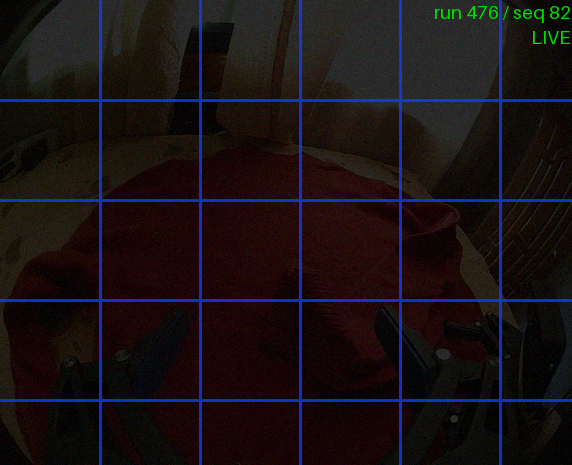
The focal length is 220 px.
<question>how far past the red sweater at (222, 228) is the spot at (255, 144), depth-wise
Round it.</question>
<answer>6 in</answer>
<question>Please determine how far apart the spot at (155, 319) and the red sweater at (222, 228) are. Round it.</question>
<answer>4 in</answer>
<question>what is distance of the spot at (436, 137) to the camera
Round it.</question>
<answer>17 in</answer>
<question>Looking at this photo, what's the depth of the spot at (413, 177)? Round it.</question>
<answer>20 in</answer>
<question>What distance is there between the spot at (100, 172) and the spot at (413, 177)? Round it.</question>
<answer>27 in</answer>
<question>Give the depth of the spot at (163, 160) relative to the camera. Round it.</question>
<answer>11 in</answer>
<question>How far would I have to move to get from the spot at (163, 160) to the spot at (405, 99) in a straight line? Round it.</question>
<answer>22 in</answer>
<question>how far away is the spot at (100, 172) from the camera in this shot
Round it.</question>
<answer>9 in</answer>
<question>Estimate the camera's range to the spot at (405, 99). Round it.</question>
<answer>16 in</answer>
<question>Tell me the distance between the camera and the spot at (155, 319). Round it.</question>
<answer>5 in</answer>
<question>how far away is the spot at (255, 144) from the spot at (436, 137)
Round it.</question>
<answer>20 in</answer>
